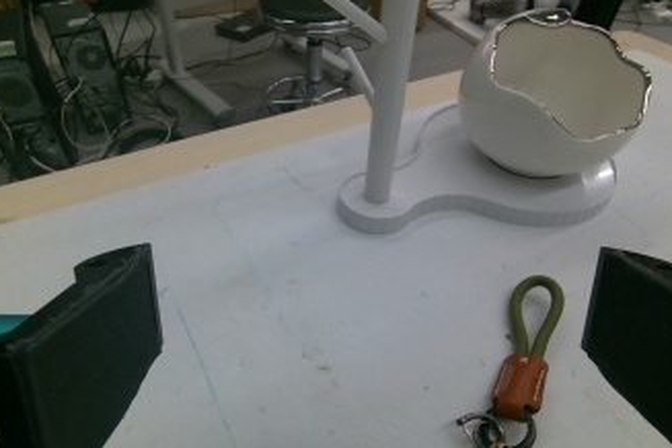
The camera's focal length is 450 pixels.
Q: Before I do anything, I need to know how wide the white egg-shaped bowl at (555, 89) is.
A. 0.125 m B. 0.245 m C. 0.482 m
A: A.
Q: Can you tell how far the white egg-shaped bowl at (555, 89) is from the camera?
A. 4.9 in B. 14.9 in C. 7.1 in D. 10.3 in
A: B.
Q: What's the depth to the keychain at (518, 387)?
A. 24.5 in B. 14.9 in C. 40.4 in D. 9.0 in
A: D.
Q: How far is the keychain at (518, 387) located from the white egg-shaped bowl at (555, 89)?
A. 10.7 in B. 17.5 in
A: A.
